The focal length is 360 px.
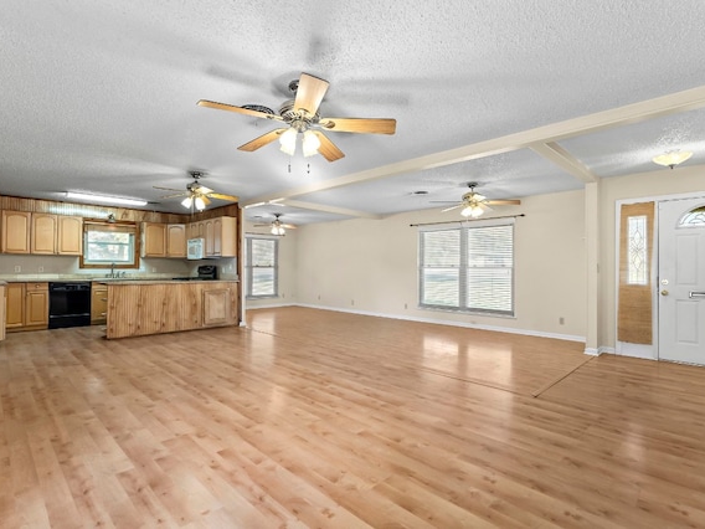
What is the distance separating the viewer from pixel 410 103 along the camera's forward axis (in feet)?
9.66

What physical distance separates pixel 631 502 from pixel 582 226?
16.8 feet

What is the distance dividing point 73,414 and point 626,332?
6.51 metres

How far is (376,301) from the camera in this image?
924 centimetres

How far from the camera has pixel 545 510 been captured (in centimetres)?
180

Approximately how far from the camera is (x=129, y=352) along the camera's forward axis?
5.05 metres

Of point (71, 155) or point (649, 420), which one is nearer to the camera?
point (649, 420)

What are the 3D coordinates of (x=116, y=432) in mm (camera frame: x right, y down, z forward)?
(-1702, 1210, 2601)

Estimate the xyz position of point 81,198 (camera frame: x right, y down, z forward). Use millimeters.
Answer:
(-5162, -1264, 6876)

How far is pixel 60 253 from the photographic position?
23.6 feet

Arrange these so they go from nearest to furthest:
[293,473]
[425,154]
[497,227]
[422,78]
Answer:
[293,473]
[422,78]
[425,154]
[497,227]

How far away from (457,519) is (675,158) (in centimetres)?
431

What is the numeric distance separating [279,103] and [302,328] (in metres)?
4.88

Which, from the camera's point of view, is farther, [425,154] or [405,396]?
[425,154]

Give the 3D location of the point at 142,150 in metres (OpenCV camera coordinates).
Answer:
(-2.41, -1.30, 4.15)

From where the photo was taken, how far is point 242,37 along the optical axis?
2105 mm

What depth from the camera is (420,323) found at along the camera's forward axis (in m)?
7.92

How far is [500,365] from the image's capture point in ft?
14.7

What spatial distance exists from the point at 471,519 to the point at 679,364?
4653mm

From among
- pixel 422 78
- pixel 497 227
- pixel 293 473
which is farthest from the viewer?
pixel 497 227

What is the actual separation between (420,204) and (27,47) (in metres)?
6.33

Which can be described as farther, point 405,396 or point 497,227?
point 497,227

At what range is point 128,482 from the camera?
2.00 meters
